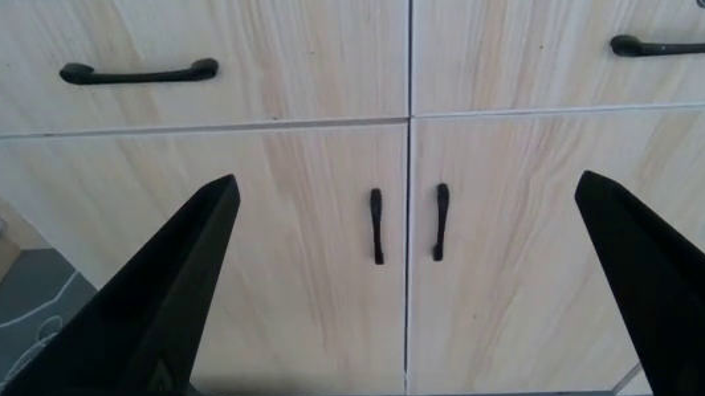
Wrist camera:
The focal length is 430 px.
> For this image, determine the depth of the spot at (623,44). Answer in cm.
34.0 centimeters
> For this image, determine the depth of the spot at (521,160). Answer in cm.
44.7 centimeters
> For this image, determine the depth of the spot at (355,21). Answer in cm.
33.2 centimeters
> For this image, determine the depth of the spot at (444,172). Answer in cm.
45.7 centimeters
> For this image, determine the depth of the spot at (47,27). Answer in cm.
34.2 centimeters
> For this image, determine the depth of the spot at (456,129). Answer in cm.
41.3 centimeters
